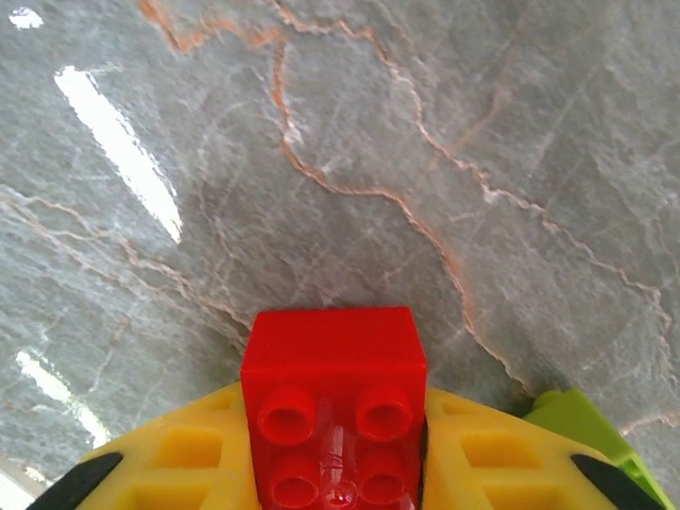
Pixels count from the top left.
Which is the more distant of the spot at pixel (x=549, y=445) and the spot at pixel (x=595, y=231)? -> the spot at pixel (x=595, y=231)
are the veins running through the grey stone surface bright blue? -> No, the veins are orange-brown and pale pinkish.
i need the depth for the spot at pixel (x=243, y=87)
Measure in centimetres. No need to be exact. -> about 7 centimetres
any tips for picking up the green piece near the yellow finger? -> Put down what's already in the jaws first, then approach the green piece with the fingers open so they don't knock it away.
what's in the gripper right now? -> It's holding a red toy brick with round studs between its yellow fingers.
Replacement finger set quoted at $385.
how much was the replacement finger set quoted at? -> The replacement finger set was quoted at $385.
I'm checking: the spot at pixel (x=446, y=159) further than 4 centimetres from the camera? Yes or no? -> yes
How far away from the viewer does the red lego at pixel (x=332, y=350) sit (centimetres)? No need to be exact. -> about 7 centimetres
